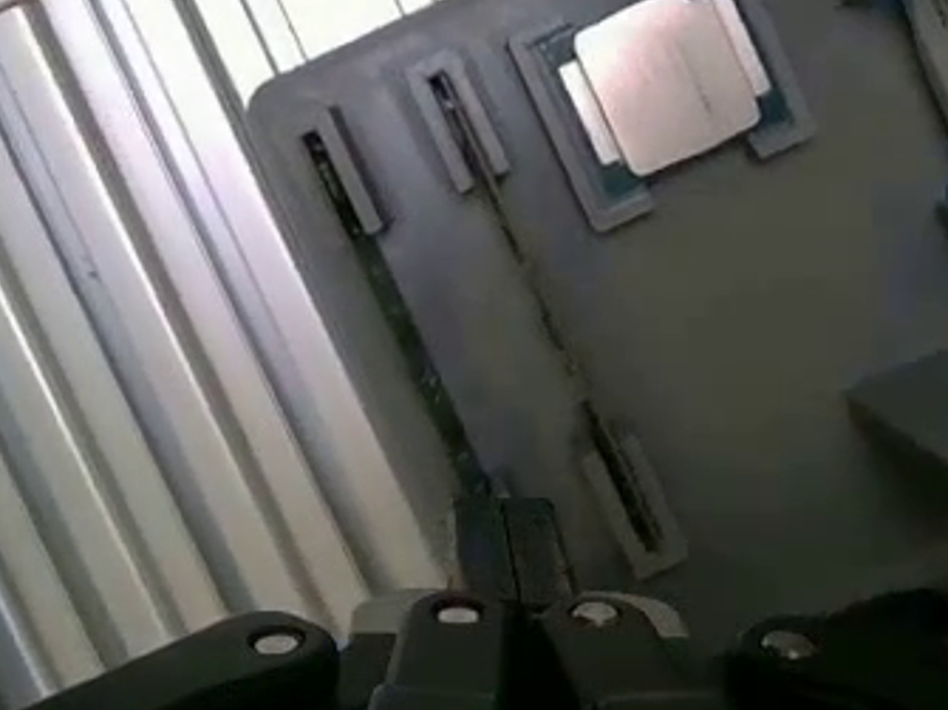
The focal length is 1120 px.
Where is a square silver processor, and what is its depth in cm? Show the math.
Pixel: (666, 80)
Opposite edges: (581, 119), (748, 41)
Apparent size = sqrt((748 - 581)^2 + (119 - 41)^2) = 184 px
True size: about 4.8 cm
Distance = focal length * true size / apparent size = 1120 * 4.8 / 184 = 29.2 cm
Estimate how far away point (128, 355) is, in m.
0.322
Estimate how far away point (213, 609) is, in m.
0.319
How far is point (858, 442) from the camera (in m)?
0.305
